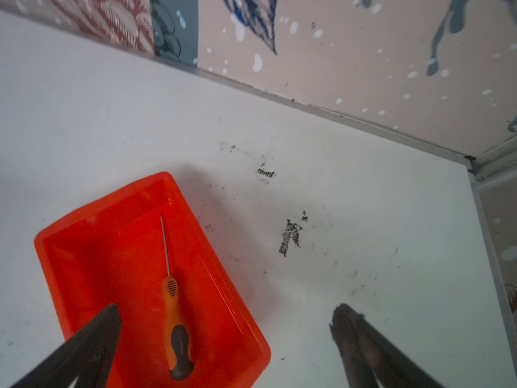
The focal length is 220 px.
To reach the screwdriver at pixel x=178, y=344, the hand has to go left.
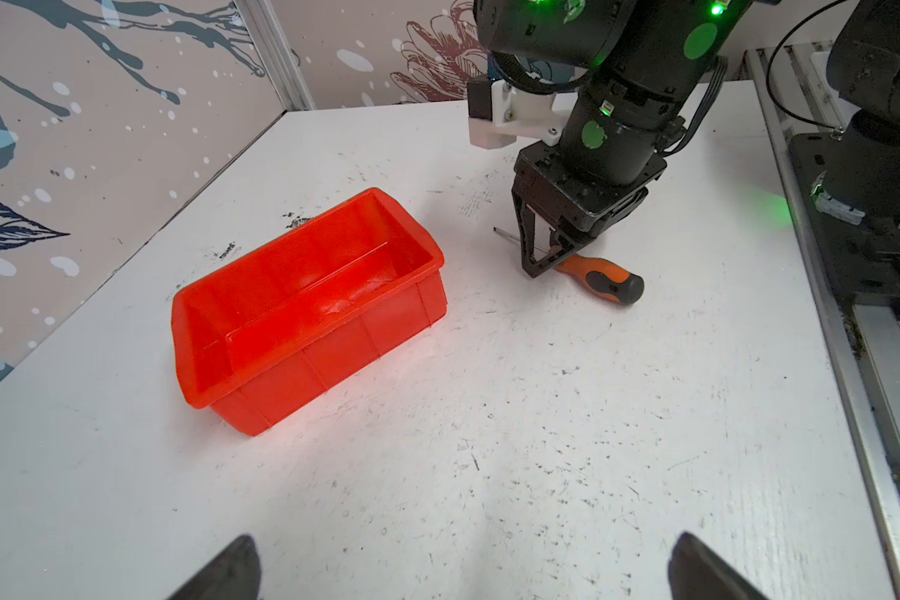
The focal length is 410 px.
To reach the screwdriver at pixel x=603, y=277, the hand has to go right.
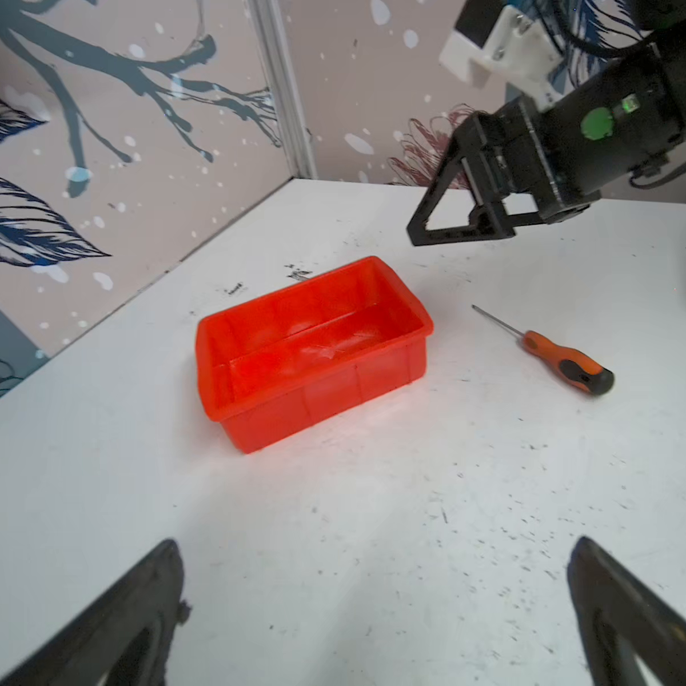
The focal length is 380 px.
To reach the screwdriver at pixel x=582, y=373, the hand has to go right.
